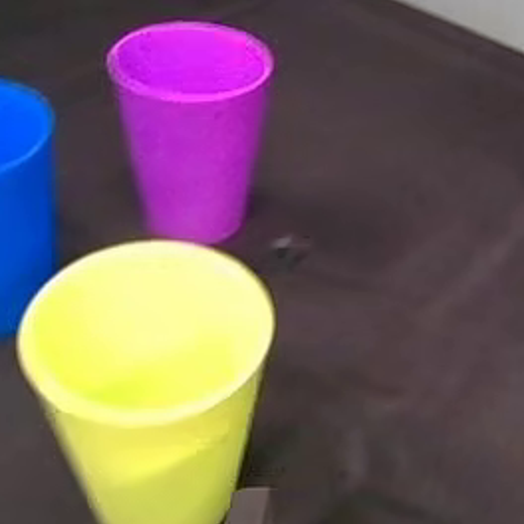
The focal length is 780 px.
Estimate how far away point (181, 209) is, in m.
0.334
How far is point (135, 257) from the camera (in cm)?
22.6
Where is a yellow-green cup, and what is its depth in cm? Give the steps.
Location: (141, 344)
Opposite edges: (99, 522), (168, 242)
Apparent size = sqrt((168 - 99)^2 + (522 - 242)^2) = 288 px
Real size: about 8.7 cm
Depth = focal length * real size / apparent size = 780 * 8.7 / 288 = 23.6 cm
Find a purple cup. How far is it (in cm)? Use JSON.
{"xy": [189, 80], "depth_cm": 35.1}
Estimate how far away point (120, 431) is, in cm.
18.5
